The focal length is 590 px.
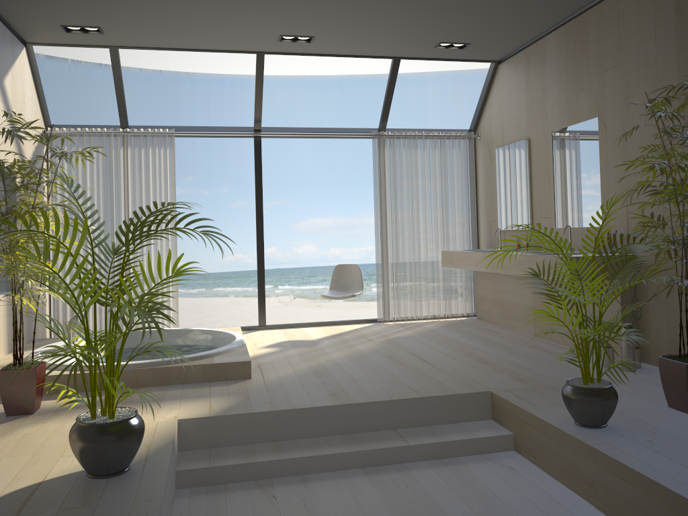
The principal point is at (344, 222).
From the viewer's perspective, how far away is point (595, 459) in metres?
2.62

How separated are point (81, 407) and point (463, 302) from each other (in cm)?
431

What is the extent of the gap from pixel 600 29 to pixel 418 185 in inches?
99.0

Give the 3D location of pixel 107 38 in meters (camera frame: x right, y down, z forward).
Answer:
(-2.07, -1.61, 5.21)

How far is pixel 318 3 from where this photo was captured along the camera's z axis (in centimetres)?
456

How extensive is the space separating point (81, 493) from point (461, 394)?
2.14 m

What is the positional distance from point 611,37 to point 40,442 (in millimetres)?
4581

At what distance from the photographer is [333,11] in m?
4.73

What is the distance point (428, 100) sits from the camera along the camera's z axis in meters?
16.8

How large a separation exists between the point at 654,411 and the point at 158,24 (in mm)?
4477

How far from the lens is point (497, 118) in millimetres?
6318

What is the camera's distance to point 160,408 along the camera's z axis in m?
3.43

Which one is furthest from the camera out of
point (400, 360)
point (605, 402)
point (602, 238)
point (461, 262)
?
point (461, 262)

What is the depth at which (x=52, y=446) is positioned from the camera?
2.85 m

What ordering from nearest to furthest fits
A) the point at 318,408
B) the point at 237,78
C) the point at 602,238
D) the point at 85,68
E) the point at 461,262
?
the point at 602,238, the point at 318,408, the point at 461,262, the point at 85,68, the point at 237,78

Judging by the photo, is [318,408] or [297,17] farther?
[297,17]

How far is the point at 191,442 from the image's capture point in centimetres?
322

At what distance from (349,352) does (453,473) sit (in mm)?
1968

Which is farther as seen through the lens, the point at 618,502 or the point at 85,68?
the point at 85,68

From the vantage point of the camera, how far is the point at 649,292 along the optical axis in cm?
417

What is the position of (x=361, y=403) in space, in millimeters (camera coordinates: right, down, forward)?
(99, 1045, 3431)

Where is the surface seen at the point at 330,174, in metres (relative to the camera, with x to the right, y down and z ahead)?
(-0.39, -1.35, 16.79)

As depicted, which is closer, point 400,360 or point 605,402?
point 605,402
